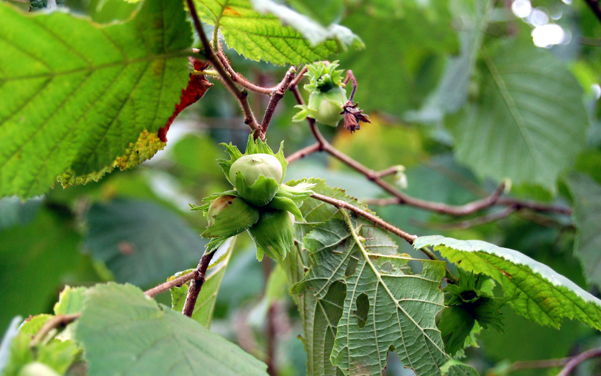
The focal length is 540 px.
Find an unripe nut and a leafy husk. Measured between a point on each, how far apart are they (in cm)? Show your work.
Unripe nut: pixel (256, 168), depth ≈ 18.0 cm
Leafy husk: pixel (231, 218), depth ≈ 18.0 cm
Gap across the image ≈ 1.9 cm
Depth gap = 18.0 − 18.0 = 0.0 cm
Distance = √(gap across the image² + depth gap²) = √(1.9² + 0.0²) = 1.9 cm
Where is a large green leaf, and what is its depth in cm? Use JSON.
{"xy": [152, 339], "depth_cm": 16.0}
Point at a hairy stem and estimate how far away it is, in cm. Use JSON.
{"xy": [276, 100], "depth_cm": 19.9}
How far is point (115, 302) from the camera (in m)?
0.163
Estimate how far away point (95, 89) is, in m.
0.176
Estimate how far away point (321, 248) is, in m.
0.208
